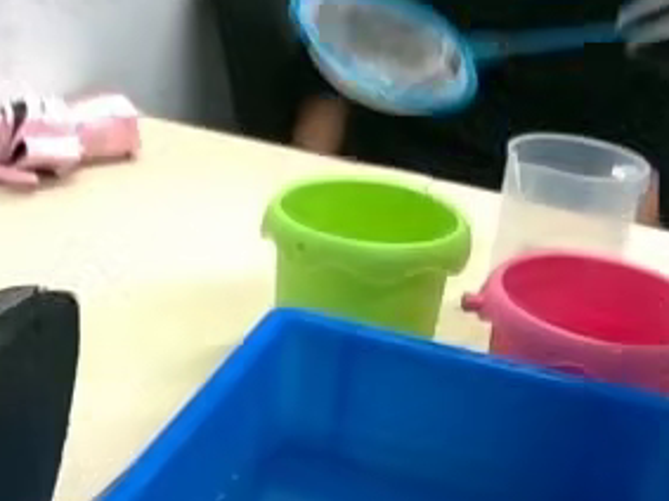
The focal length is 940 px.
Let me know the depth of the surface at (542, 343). 0.398 m
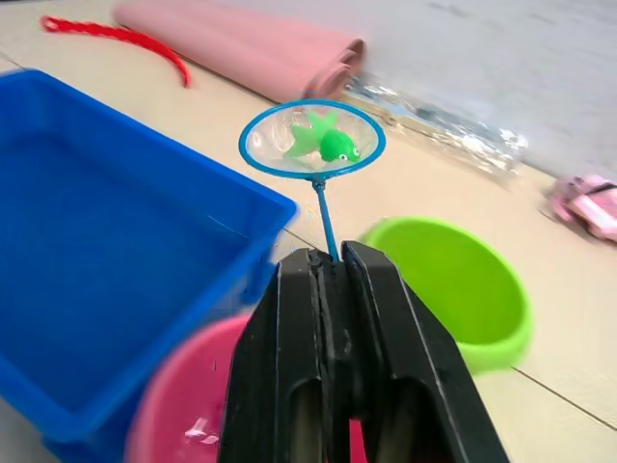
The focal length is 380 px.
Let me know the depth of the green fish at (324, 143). 0.189 m
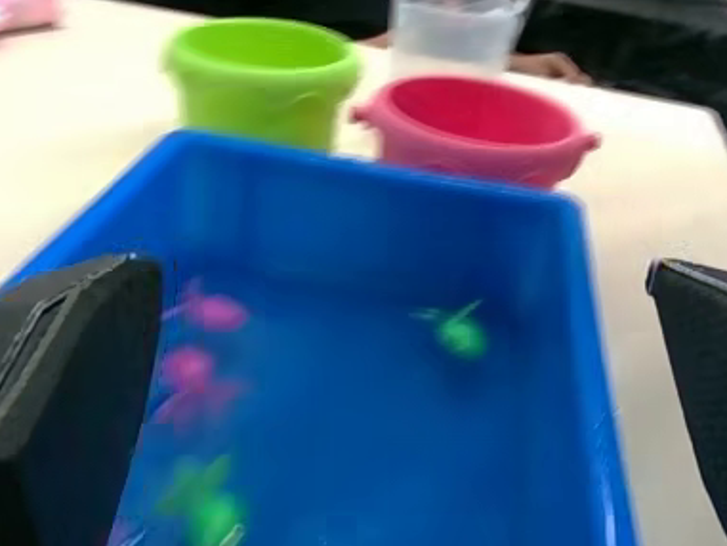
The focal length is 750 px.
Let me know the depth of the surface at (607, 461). 0.185 m
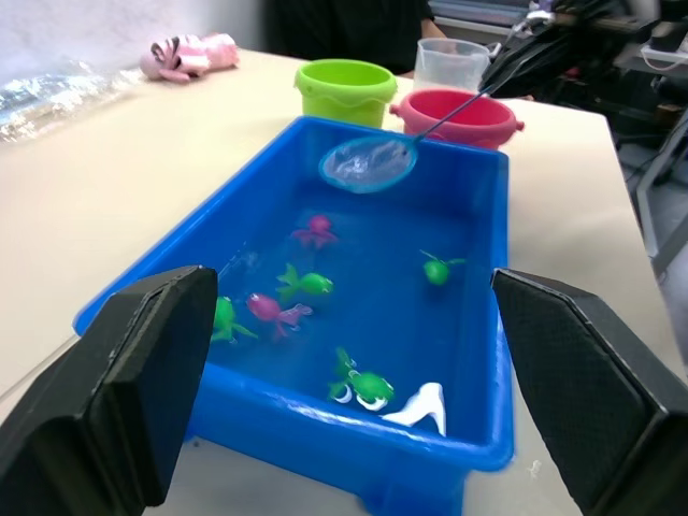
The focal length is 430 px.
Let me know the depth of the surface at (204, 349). 0.093 m
